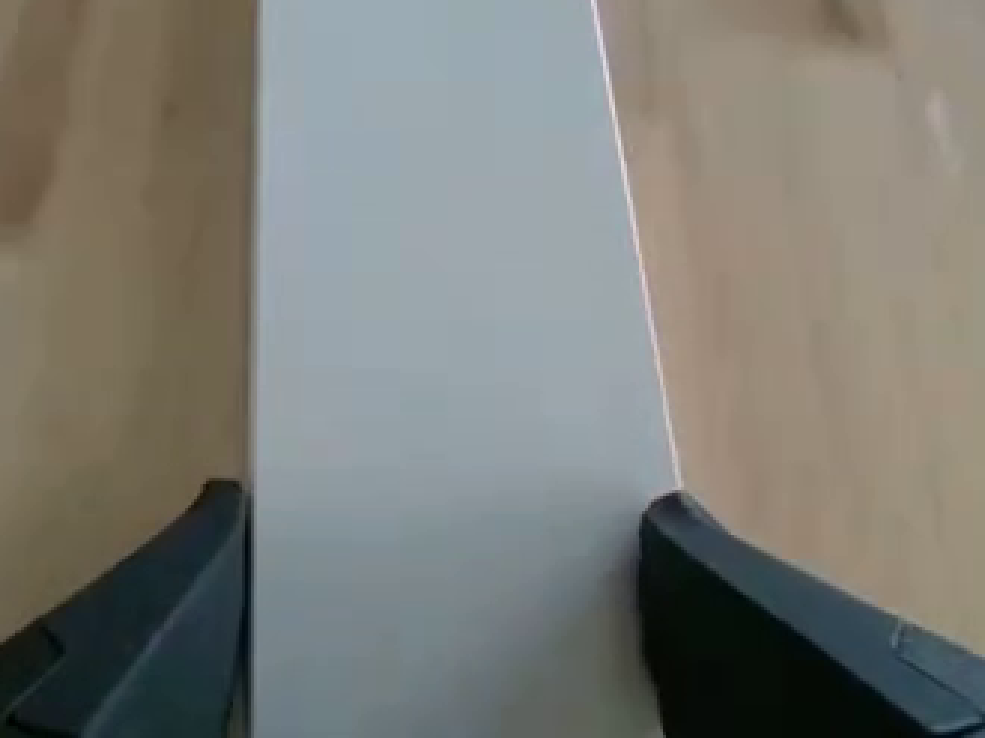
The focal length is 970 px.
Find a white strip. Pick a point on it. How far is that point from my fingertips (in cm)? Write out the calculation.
Where the fingertips would meet: at (449, 547), depth ≈ 10.9 cm
White strip: at (461, 443), depth ≈ 9.9 cm
Forward = object depth - fingertip depth = 9.9 - 10.9 = -1.0 cm
Right of the fingertips ≈ 0.0 cm
Down from the fingertips ≈ -1.2 cm
Total distance = √(forward² + right² + down²) = √((-1.0)² + 0.0² + (-1.2)²) = 1.6 cm
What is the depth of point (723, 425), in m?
0.112
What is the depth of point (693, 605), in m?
0.087
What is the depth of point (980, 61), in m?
0.141
